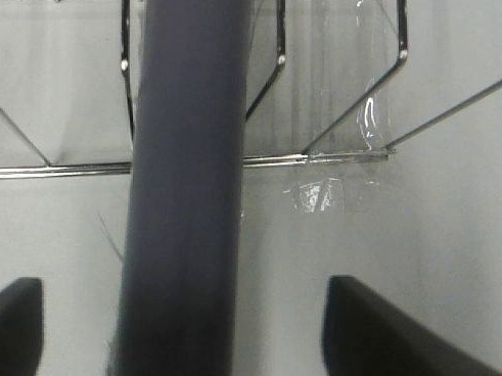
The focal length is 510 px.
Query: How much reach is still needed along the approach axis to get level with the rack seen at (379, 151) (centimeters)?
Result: 11.9 centimeters
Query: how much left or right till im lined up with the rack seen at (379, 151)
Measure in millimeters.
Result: 91 millimeters right
